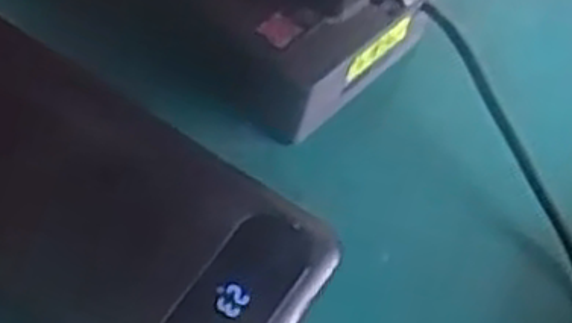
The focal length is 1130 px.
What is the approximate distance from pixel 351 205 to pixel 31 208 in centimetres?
10.5

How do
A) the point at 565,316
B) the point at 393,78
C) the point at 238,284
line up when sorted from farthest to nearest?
the point at 393,78, the point at 565,316, the point at 238,284

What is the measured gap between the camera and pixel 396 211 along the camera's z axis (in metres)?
0.364

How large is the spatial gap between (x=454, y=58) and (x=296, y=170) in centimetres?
7.1

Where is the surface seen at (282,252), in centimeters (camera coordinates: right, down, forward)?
(-0.1, 2.5, 31.7)

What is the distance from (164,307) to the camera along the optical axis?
11.96 inches

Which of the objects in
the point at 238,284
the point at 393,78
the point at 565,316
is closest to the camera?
the point at 238,284

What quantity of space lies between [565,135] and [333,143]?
3.13 inches

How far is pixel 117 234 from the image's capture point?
0.309 meters

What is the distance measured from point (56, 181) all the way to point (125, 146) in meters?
0.022

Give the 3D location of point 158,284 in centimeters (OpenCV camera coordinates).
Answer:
(-3.5, 3.3, 30.6)

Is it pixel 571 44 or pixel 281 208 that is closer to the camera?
pixel 281 208

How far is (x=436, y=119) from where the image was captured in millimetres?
384

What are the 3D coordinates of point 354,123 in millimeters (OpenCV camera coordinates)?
(22, -12, 376)

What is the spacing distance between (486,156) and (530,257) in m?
0.038

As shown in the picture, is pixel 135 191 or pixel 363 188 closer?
pixel 135 191

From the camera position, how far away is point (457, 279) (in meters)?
0.353

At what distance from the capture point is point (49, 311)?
11.85 inches

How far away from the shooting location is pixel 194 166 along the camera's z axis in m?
0.323

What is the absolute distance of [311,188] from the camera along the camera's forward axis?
0.363 metres

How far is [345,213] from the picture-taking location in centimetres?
36.0
